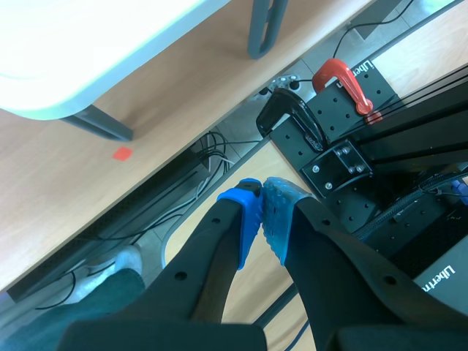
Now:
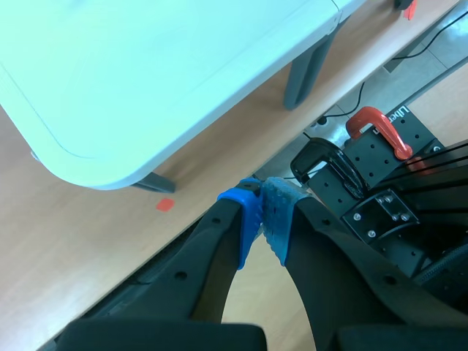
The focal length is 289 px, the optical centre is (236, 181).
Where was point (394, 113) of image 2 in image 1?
[358, 67]
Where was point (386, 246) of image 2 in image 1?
[342, 199]
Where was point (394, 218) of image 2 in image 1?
[350, 170]
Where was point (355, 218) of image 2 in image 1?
[314, 170]
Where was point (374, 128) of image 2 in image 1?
[337, 81]
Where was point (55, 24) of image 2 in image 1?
out of view
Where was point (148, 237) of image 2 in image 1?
[105, 187]
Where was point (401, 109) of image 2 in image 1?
[365, 63]
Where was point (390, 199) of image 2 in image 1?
[347, 151]
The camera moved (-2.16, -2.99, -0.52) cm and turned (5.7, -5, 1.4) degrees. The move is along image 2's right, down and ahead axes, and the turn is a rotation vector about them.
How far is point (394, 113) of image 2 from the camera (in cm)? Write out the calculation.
In image 1: (358, 67)
Lens distortion: small
With the camera's turn undone = (358, 67) rotated by (-5.7, 5, -1.4) degrees = (381, 92)
Parallax in y = 92 - 113 = -21 px
Pixels from centre = 92 - 181 = -89 px
Depth = (focal length * move down - pixels from centre * move ahead) / parallax = (289 * (-2.99) - (-89) * (-0.52)) / (-21) = (-864.11 - 46.28) / (-21) = -910.39 / (-21) = 43.4 cm
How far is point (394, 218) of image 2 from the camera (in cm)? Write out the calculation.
In image 1: (350, 170)
Lens distortion: small
With the camera's turn undone = (350, 170) rotated by (-5.7, 5, -1.4) degrees = (380, 196)
Parallax in y = 196 - 218 = -22 px
Pixels from centre = 196 - 181 = 15 px
Depth = (focal length * move down - pixels from centre * move ahead) / parallax = (289 * (-2.99) - 15 * (-0.52)) / (-22) = (-864.11 - (-7.8)) / (-22) = -856.31 / (-22) = 38.9 cm
